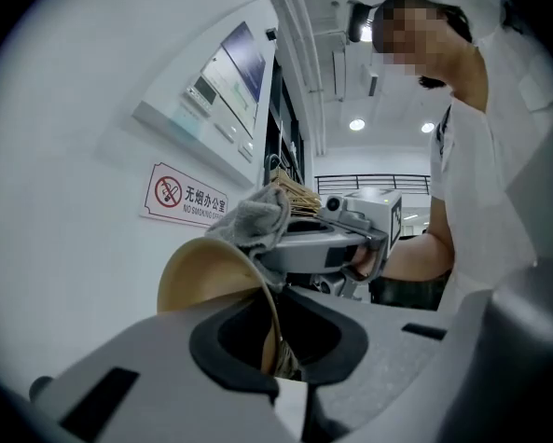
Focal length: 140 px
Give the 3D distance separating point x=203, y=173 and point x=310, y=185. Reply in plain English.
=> About 397.3 cm apart.
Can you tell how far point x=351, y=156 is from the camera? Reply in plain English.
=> The depth is 455.8 cm.
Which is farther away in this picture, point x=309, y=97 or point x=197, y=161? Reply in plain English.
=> Point x=309, y=97, it's more distant.
